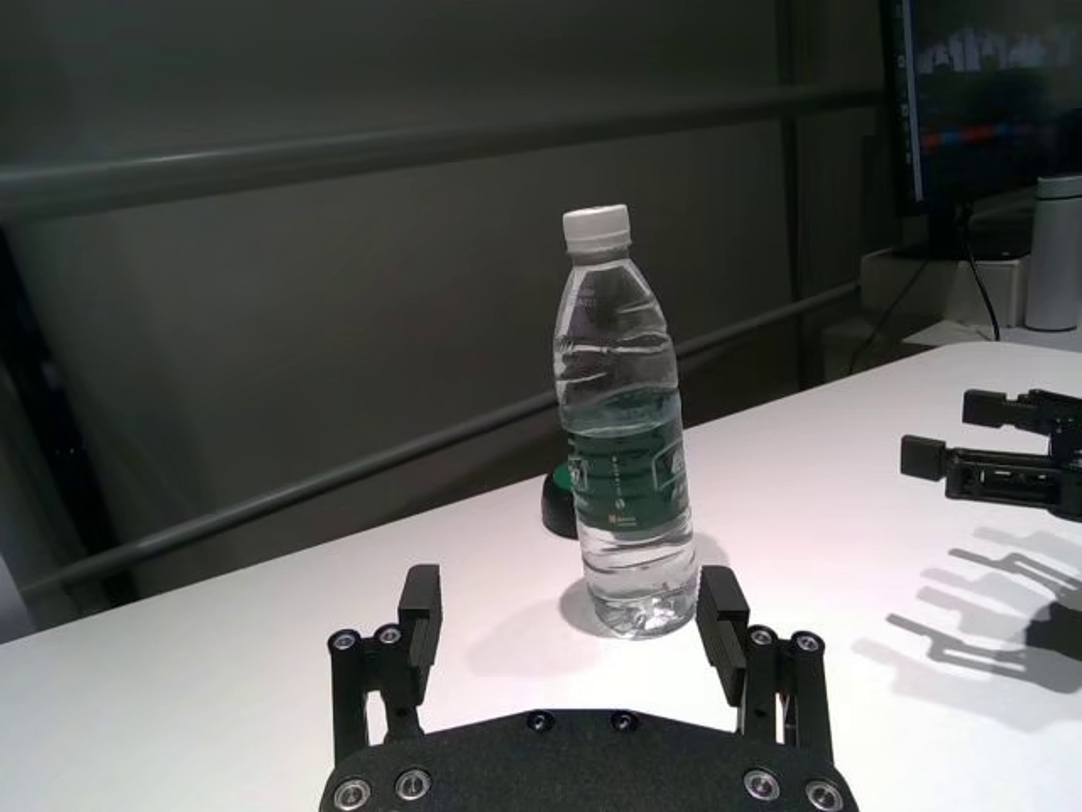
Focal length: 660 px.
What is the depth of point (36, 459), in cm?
71.0
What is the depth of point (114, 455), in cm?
78.2
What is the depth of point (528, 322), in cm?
105.8
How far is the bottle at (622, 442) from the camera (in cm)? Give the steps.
Real size ≈ 22.3 cm
Edge pixels: (599, 209), (642, 636)
Apparent size = √((642 - 599)² + (636 - 209)²) = 429 px
Depth = focal length × real size / apparent size = 660 × 22.3 / 429 = 34.3 cm
